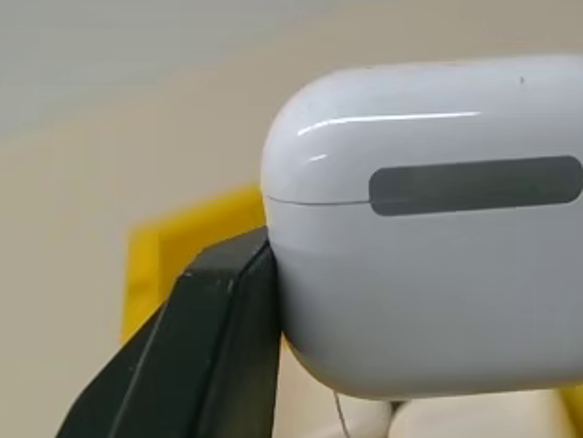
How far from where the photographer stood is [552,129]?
0.079 meters

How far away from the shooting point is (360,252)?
0.280 feet

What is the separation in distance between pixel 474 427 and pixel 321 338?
11.0 centimetres

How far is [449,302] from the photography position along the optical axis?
86 mm

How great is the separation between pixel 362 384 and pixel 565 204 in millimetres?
33

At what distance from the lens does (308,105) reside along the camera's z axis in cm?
8.5

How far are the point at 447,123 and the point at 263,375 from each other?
3.6cm

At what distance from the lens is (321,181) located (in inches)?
3.29

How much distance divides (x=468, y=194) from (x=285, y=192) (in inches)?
0.82

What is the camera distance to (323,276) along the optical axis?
0.087 m

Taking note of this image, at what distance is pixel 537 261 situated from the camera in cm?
8.3

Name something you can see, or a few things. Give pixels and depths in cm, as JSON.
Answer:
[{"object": "white case", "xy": [466, 232], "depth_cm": 8.3}]

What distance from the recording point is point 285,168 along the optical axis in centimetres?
8.4

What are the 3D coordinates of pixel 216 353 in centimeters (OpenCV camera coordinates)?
(-0.7, 1.2, 7.0)

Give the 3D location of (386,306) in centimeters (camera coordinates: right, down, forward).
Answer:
(1.1, 1.0, 8.7)
